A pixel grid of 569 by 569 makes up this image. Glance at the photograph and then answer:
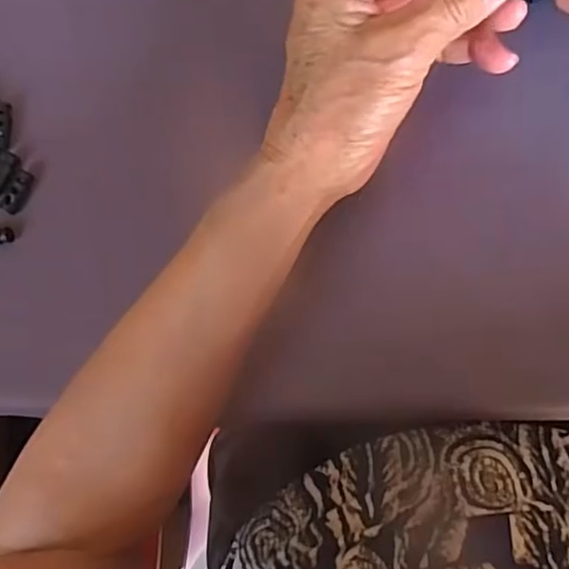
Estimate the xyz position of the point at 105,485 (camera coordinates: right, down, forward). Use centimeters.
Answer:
(-8.1, 9.1, 27.9)

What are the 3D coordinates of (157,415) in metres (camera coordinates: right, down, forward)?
(-0.056, 0.058, 0.273)

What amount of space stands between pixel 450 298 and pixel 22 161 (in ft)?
0.805

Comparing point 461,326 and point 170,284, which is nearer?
point 170,284

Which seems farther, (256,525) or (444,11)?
(256,525)

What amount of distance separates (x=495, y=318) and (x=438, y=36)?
0.446ft

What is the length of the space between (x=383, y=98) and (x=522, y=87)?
0.311ft

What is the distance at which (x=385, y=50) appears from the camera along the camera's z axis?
23.3 cm

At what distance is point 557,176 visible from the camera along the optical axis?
0.968ft

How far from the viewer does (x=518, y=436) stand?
1.076 feet

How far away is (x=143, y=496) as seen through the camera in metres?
0.288

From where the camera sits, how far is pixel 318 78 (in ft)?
0.787

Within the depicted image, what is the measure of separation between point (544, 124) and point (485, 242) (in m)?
0.063

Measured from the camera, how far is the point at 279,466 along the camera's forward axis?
39.6 cm

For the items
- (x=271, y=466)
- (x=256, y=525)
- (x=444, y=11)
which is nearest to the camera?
(x=444, y=11)

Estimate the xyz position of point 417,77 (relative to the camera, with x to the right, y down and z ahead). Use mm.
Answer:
(52, -80, 239)

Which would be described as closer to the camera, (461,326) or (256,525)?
(461,326)

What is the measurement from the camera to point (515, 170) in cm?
29.8

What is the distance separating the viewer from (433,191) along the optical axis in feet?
0.995

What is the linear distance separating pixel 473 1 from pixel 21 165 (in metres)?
0.249

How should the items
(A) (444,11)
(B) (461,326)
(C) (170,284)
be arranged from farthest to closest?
(B) (461,326) → (C) (170,284) → (A) (444,11)

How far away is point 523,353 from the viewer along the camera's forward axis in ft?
0.969

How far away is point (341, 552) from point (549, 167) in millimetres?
217
